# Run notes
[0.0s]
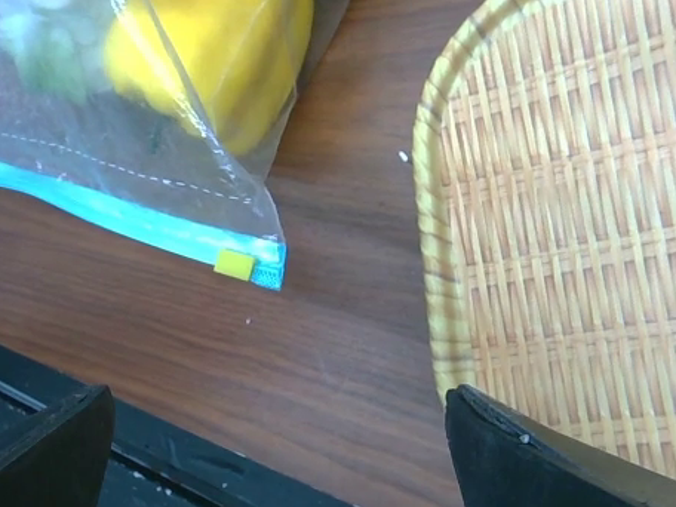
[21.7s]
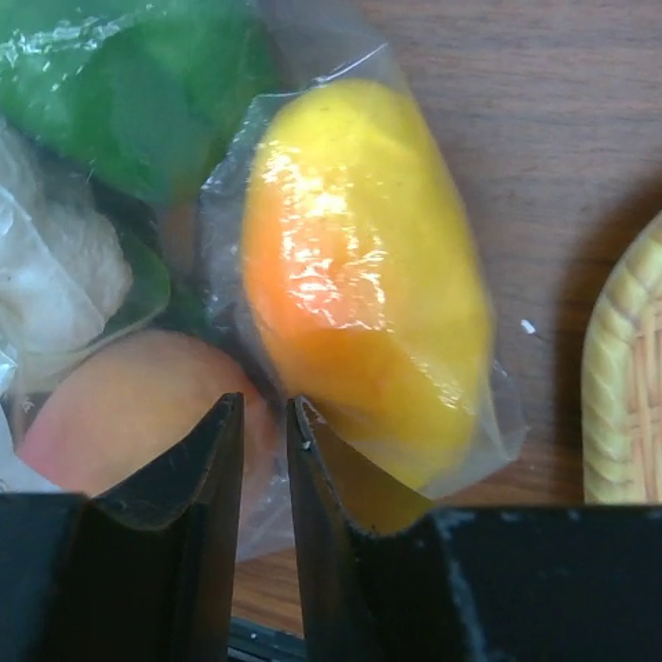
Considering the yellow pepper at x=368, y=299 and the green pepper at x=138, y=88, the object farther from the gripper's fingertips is the green pepper.
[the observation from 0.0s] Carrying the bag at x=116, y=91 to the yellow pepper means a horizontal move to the right in the frame.
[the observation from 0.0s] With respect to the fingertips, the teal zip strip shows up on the left side of the frame.
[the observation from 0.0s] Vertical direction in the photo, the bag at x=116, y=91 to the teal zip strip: down.
